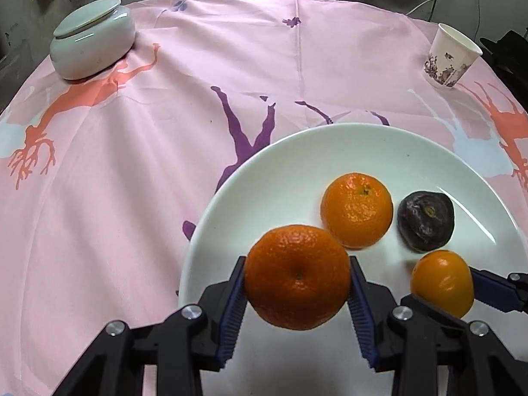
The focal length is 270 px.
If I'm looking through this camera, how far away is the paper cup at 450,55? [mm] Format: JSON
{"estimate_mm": 272}
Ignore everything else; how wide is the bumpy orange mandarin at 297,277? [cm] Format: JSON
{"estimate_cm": 4.2}
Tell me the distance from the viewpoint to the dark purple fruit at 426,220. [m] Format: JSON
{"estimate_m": 0.167}
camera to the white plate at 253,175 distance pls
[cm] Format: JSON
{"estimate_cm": 16.3}
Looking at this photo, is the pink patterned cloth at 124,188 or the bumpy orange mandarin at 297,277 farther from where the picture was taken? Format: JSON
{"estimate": "pink patterned cloth"}
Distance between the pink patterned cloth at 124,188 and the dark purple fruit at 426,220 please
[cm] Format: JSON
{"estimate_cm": 22.6}
